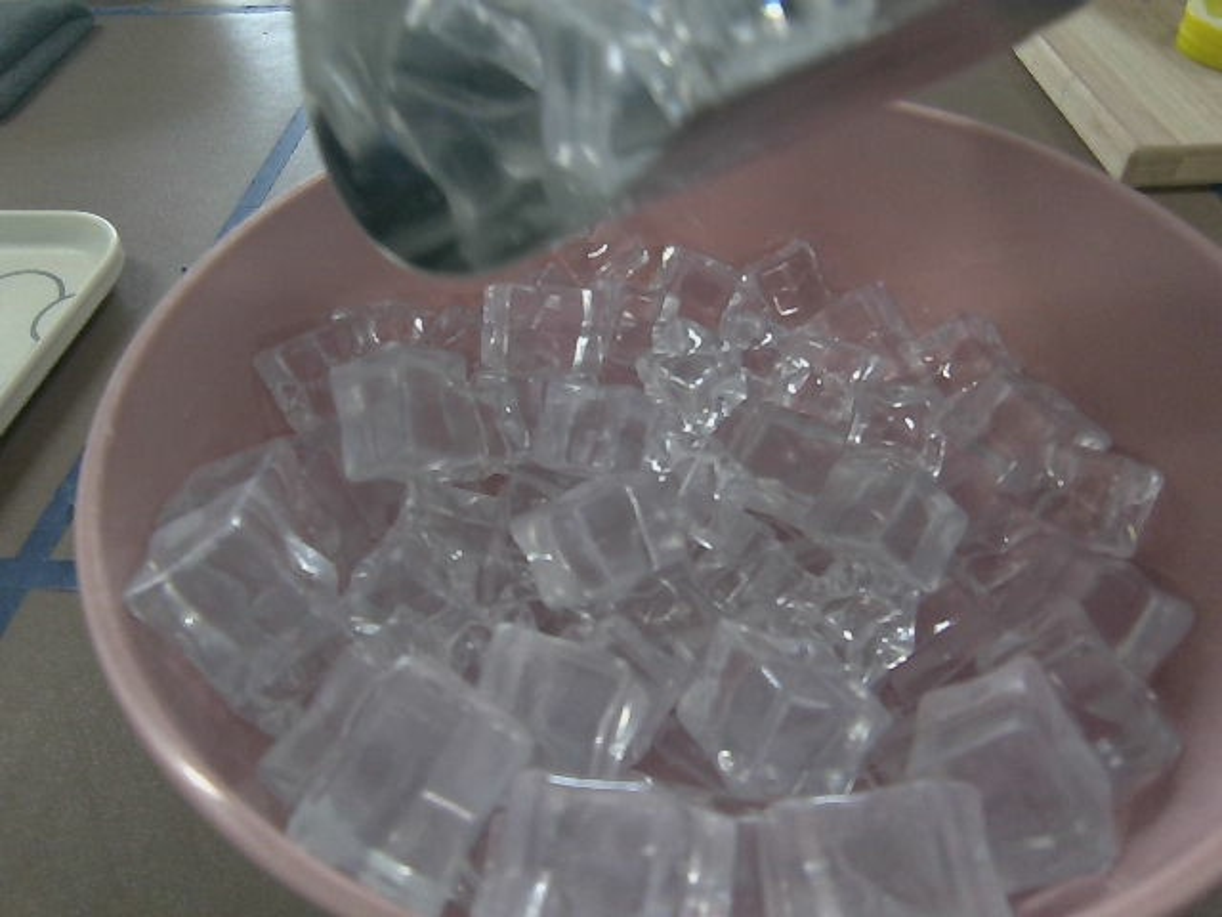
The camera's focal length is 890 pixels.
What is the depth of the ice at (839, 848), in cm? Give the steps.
True span ~ 3.0 cm
Edges: (758, 848), (988, 848)
Span in the image = 988 - 758 = 230 px
Depth = focal length * true span / span in the image = 890 * 3.0 / 230 = 11.6 cm
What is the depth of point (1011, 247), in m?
0.20
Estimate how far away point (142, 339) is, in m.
0.16
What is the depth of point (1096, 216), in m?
0.18
